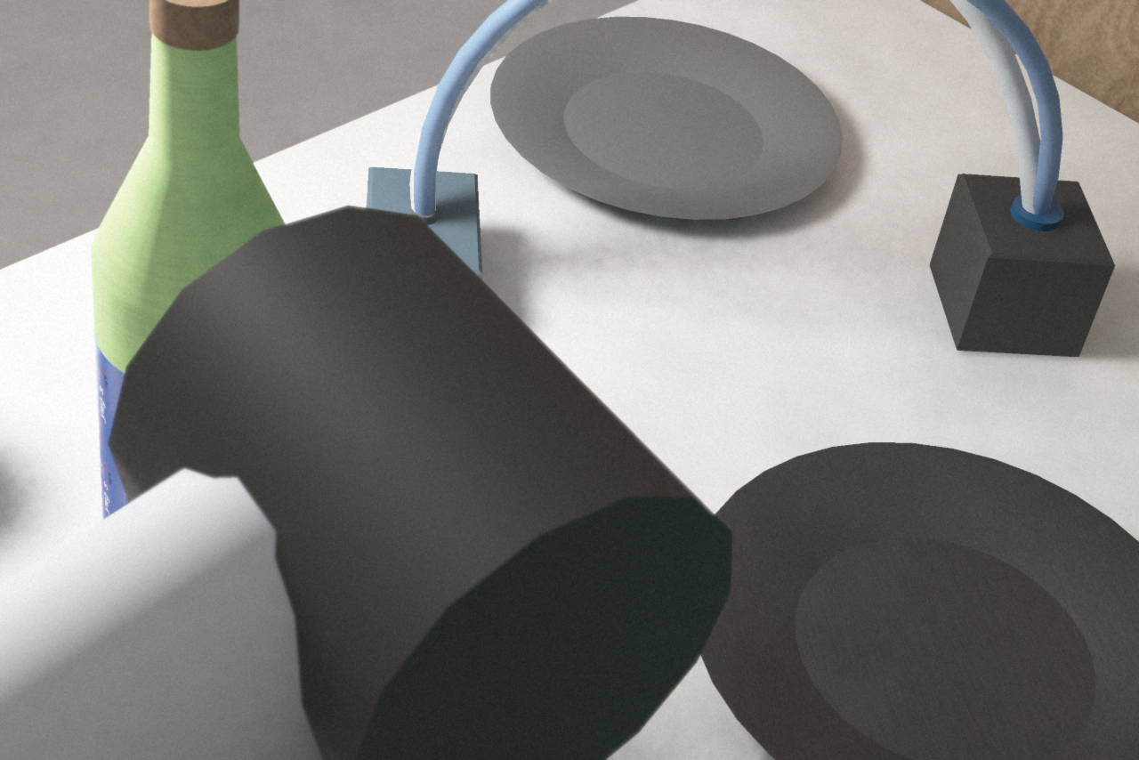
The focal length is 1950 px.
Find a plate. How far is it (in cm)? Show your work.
Position in the image: (666, 117)
Edge pixels: (491, 83), (840, 152)
Apparent span = sqrt((840 - 491)^2 + (152 - 83)^2) = 356 px
Physical span: about 21.0 cm
Distance from the camera = focal length * physical span / apparent span = 1950 * 21.0 / 356 = 115.0 cm
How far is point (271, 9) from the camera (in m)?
2.977
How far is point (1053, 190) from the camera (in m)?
1.008
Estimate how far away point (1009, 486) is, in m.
0.944
